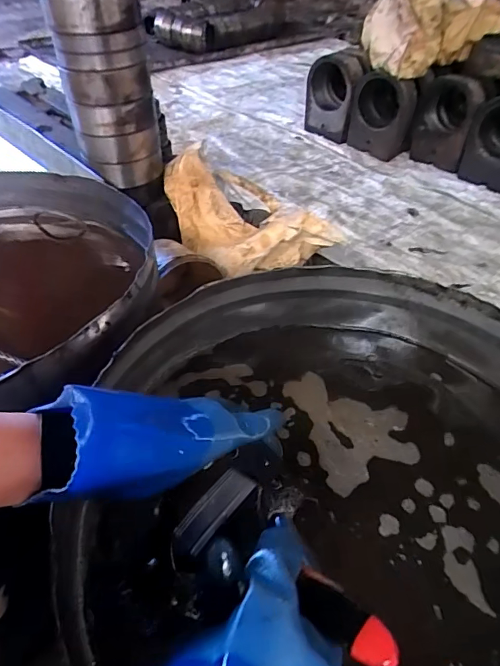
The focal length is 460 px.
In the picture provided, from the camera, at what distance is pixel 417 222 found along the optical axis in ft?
4.14

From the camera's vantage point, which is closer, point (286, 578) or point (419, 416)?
point (286, 578)

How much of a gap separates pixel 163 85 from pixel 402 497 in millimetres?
1762

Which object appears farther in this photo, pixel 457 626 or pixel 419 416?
pixel 419 416

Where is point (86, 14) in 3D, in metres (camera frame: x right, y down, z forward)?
(-0.280, -0.545, 0.792)

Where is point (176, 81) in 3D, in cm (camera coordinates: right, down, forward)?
(-28.0, -95.9, 177.2)

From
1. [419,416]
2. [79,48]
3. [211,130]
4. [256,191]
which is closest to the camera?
[419,416]

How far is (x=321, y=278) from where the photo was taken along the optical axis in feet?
1.96

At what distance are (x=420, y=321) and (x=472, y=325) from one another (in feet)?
0.20

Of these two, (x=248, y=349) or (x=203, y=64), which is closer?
(x=248, y=349)

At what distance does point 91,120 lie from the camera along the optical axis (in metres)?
0.93

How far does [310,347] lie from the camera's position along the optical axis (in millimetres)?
629

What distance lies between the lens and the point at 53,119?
4.797 feet

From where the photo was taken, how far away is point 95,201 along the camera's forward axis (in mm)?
767

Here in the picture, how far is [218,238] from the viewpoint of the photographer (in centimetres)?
104.3

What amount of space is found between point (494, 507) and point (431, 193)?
1.05 m

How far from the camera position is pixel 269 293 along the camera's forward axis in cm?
59.9

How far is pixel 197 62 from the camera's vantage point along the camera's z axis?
180.8 centimetres

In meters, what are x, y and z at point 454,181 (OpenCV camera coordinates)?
(0.600, -0.443, 1.367)

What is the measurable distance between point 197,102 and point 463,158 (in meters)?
0.94

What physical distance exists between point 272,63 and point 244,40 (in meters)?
0.15

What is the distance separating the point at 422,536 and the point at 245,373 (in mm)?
265

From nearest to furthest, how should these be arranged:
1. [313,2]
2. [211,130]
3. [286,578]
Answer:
[286,578] < [211,130] < [313,2]
